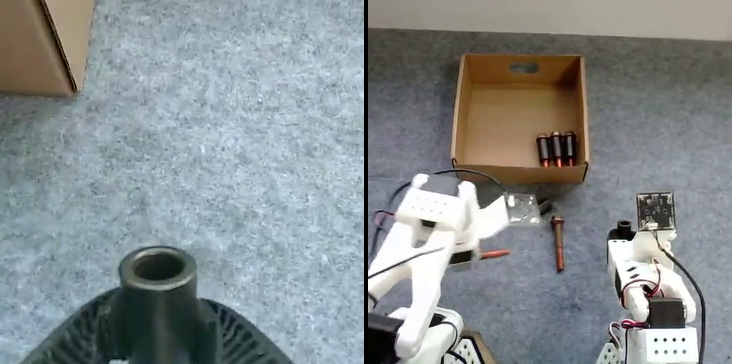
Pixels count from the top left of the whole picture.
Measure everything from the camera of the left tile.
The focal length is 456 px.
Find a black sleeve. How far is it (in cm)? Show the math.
Location: (157, 292)
Edges: (110, 330), (202, 312)
Size in pixels = sqrt((202 - 110)**2 + (330 - 312)**2) = 94 px
Real size ~ 2.2 cm
Distance = focal length * real size / size in pixels = 456 * 2.2 / 94 = 10.7 cm
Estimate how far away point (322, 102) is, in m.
0.189
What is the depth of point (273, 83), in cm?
19.1
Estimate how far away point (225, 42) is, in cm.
19.8
